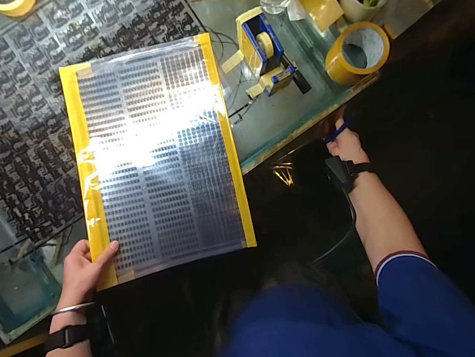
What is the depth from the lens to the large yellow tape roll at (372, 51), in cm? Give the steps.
Edge pixels: (326, 54), (389, 54)
Physical span across the view ≈ 12.5 cm
Span in the image = 389 − 326 = 63 px
Focal length ≈ 230 px
Depth = focal length × physical span ÷ span in the image = 230 × 12.5 ÷ 63 = 45.6 cm
